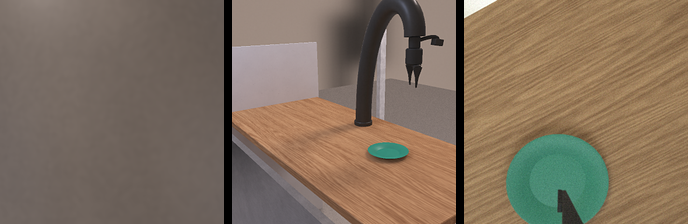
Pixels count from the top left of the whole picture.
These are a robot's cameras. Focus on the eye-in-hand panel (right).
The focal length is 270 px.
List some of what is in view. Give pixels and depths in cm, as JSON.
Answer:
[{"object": "plate", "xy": [553, 173], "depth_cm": 41.9}]

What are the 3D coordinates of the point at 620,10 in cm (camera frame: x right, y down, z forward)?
(6.4, -14.7, 39.4)

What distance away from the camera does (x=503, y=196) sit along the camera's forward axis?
421 millimetres

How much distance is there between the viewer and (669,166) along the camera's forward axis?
43.9 cm

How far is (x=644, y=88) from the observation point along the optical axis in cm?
41.5

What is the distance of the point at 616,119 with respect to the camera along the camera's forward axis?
0.419 m

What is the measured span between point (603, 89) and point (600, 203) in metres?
0.178

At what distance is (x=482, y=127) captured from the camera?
40.1 cm

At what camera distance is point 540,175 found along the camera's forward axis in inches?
16.43

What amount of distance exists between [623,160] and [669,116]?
10.1 cm

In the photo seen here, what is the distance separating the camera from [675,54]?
41.2cm

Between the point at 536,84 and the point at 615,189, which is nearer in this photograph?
the point at 536,84

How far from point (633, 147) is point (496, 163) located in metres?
0.216

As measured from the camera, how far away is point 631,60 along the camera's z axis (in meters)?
0.407

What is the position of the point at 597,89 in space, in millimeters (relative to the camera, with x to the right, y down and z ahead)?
(33, -34, 409)

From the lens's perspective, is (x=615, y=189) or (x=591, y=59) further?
(x=615, y=189)

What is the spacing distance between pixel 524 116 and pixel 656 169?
8.91 inches
